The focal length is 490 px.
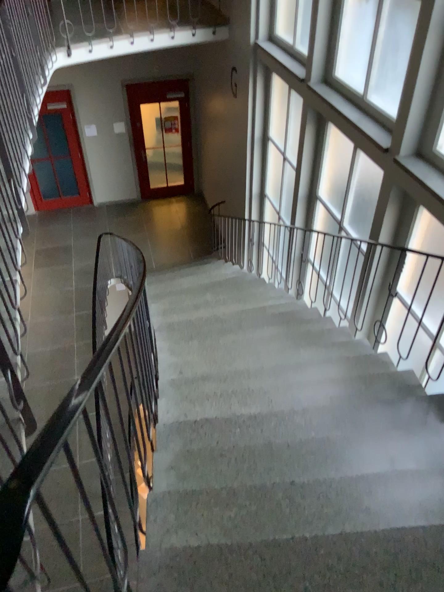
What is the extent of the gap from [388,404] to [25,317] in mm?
1960

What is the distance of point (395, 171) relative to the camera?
349 centimetres

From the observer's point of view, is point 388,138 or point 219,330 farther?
point 219,330

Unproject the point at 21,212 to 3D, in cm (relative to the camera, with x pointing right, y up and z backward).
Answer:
(-115, 44, -281)

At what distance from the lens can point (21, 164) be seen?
2920mm

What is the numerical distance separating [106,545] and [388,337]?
9.74 ft

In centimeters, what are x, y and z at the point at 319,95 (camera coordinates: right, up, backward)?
(90, 180, -451)

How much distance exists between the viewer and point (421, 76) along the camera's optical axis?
10.3 ft

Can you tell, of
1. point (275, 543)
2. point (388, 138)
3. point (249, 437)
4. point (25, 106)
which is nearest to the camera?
point (275, 543)

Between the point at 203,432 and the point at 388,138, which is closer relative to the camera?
the point at 203,432

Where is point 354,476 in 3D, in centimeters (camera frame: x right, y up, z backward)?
(56, -79, -207)

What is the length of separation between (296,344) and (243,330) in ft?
1.99

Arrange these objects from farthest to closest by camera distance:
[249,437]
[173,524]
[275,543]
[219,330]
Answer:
[219,330], [249,437], [173,524], [275,543]

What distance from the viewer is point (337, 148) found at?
4.51m

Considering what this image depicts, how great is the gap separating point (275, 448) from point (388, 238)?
2091 millimetres

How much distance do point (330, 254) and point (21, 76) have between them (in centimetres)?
281

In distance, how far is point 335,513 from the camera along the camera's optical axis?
1.85 meters

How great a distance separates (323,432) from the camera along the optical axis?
2465 mm

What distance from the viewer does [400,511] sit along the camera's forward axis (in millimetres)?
1842

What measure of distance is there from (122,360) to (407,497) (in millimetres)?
1236

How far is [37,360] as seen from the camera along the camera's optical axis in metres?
1.89

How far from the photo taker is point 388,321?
12.3 feet

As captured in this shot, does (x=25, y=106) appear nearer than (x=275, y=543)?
No
